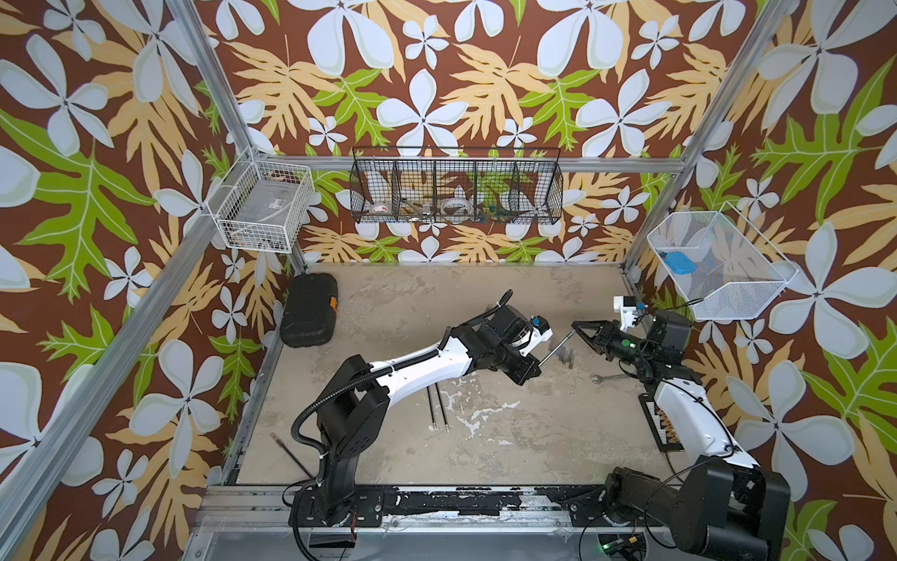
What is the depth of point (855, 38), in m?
0.566
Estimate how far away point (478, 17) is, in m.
0.710
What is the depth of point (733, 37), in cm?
74.2
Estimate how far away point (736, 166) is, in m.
0.804
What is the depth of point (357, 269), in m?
1.243
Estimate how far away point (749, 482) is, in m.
0.433
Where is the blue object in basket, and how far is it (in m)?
(681, 264), 0.869 m
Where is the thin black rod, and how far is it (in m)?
(274, 435), 0.861 m
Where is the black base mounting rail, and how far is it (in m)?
(575, 507), 0.755 m
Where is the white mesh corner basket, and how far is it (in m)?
(738, 272), 0.787 m
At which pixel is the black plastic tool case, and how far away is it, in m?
(309, 312), 1.016 m
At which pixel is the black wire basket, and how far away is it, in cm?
(507, 186), 99.2 cm
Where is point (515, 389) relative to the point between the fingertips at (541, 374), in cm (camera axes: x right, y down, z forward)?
-3.4, 7.1, 13.3
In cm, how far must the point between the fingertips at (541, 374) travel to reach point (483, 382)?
19.8
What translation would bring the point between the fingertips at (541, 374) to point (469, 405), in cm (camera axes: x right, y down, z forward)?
-16.2, 10.5, 10.3
